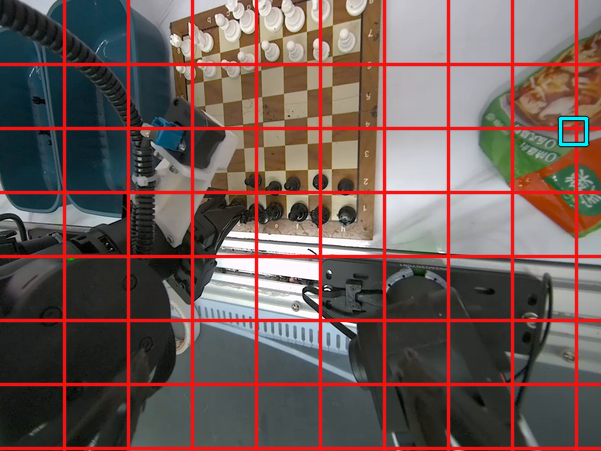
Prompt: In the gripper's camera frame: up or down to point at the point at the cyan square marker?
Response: up

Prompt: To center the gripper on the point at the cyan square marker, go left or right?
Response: right

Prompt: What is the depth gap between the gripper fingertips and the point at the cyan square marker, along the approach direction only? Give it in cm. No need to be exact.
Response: roughly 14 cm

